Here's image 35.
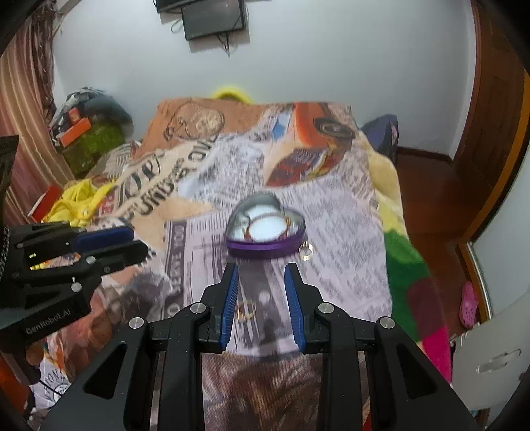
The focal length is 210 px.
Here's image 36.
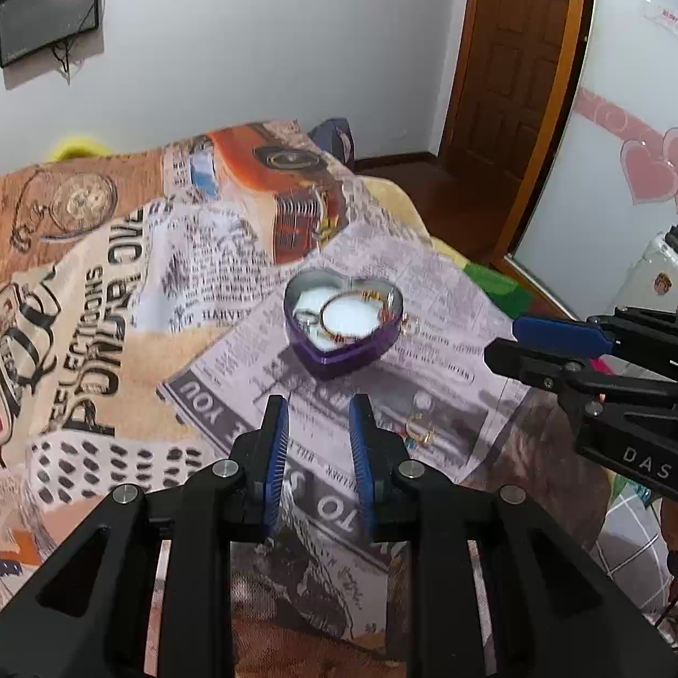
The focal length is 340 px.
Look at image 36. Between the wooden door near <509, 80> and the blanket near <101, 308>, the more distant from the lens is the wooden door.
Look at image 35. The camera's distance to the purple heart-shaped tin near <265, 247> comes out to 23.4 cm.
